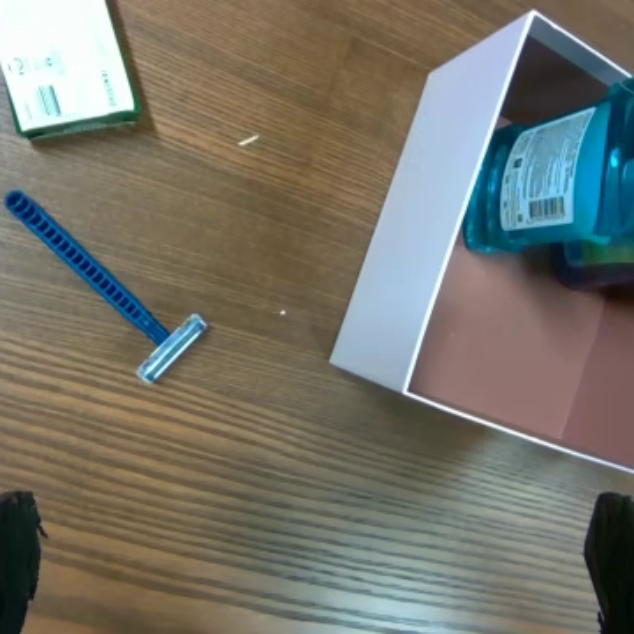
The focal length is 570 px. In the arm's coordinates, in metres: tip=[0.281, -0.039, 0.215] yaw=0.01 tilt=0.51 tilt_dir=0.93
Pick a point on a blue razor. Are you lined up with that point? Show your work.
Blue razor: pixel (171, 344)
Spot straight below the gripper: (179, 360)
Gap right in the picture ≈ -0.004 m
Gap up in the picture ≈ 0.009 m
Picture right, in the arm's axes = (cos(yaw), sin(yaw)) = (cos(0.01), sin(0.01)) = (1.000, 0.010)
Picture up, in the arm's axes = (-sin(yaw), cos(yaw)) = (-0.010, 1.000)
Move = gap right × picture right + gap up × picture up = -0.004 × (1.000, 0.010) + 0.009 × (-0.010, 1.000) = (-0.004, 0.009) m
Target = tip + move = (0.281, -0.039) + (-0.004, 0.009) = (0.277, -0.030) m
Distance to move = √((-0.004)² + 0.009²) = 0.010 m
Lined up (within 0.02 m)? 0.010 < 0.02, so yes
